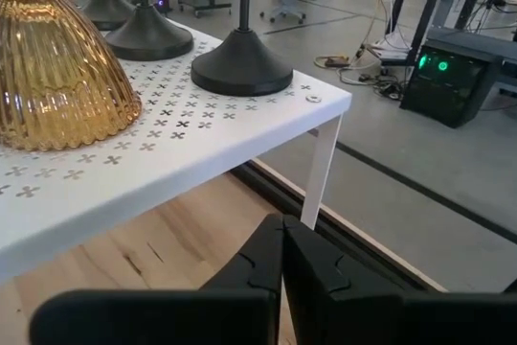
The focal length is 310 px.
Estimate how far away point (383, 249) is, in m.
0.28
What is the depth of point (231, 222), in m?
0.31
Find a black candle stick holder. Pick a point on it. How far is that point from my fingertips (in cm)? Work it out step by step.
Where the fingertips would meet: at (282, 227), depth: about 10.9 cm
Black candle stick holder: at (239, 70), depth: about 18.8 cm
Forward = object depth - fingertip depth = 18.8 - 10.9 = 7.9 cm
Right of the fingertips: about -1.8 cm
Down from the fingertips: about -8.1 cm
Distance = sqrt(forward^2 + right^2 + down^2) = sqrt(7.9^2 + (-1.8)^2 + (-8.1)^2) = 11.5 cm
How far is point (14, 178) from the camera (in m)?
0.12
